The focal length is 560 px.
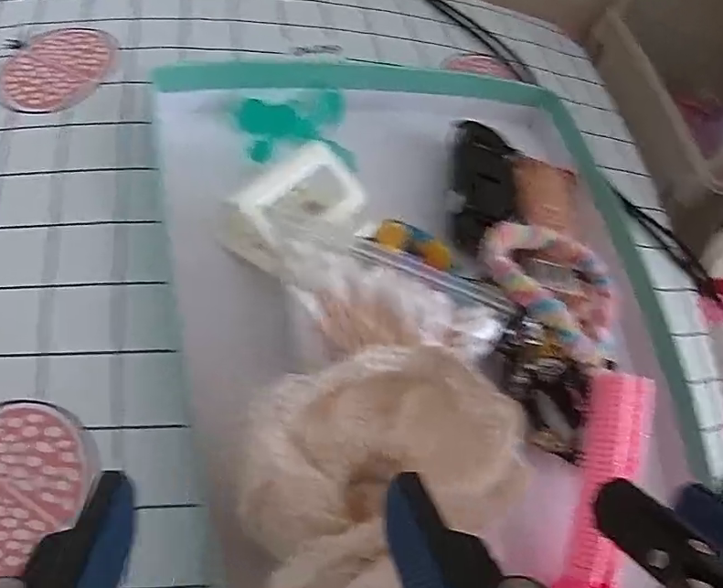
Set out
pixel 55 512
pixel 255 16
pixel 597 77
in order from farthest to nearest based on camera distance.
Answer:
pixel 597 77 > pixel 255 16 > pixel 55 512

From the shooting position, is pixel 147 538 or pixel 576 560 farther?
pixel 576 560

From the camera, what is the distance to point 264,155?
0.244 m

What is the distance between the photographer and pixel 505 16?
395 millimetres

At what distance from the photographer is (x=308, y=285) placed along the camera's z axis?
0.179m

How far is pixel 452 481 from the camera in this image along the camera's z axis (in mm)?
150

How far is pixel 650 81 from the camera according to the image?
16.63 inches

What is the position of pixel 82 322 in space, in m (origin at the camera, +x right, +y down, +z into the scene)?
(-0.105, 0.010, 0.195)

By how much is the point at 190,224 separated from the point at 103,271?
41 millimetres

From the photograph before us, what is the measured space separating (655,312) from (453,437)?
0.164m

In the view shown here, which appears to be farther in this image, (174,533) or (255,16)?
(255,16)

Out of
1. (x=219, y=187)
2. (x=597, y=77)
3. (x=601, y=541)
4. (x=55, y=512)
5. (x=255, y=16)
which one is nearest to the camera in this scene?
(x=55, y=512)

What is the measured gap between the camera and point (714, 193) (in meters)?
0.381

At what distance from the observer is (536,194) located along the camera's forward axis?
0.265 metres

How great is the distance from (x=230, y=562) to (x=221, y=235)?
129mm

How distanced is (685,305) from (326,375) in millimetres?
270

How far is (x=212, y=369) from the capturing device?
0.658 feet

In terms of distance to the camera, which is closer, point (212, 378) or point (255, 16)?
point (212, 378)

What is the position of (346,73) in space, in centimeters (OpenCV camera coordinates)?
(-0.4, -10.8, 26.3)

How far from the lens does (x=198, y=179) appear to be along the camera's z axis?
0.772 ft

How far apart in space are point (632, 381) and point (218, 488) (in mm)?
161

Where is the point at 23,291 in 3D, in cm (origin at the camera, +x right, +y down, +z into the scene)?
(-13.1, -0.3, 19.2)

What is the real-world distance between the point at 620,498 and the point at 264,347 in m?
0.138
